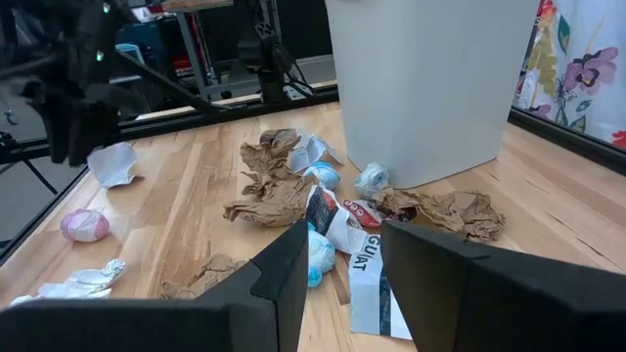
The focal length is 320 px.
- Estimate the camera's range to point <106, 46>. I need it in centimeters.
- ~38.1 centimeters
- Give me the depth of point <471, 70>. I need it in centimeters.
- ~33.6 centimeters
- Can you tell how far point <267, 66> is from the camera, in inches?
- ~26.1 inches
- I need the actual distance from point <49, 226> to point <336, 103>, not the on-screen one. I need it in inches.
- ~21.8 inches
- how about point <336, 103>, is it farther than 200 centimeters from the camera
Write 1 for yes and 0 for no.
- 0
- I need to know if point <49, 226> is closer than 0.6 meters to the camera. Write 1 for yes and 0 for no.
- 1
